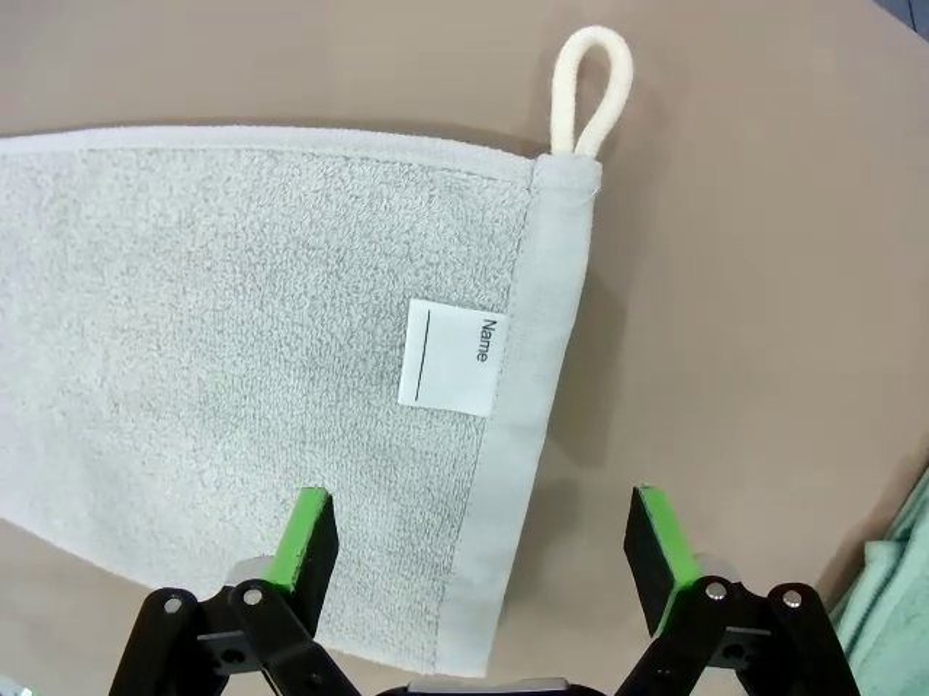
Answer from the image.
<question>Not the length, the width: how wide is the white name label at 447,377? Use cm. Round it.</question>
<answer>3 cm.</answer>
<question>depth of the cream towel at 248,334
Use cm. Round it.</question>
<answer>15 cm.</answer>
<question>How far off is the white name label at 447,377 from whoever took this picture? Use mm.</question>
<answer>153 mm.</answer>
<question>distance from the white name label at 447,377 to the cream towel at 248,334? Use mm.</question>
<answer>63 mm.</answer>
